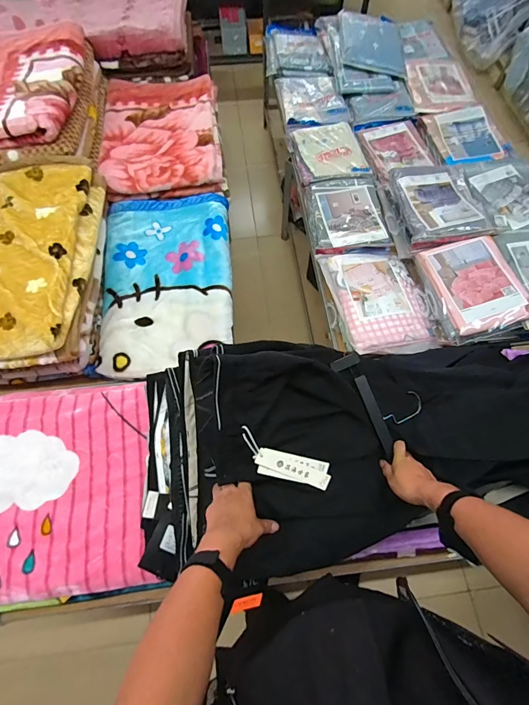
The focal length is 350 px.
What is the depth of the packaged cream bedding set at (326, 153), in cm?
142.8
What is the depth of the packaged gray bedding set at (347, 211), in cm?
130.2
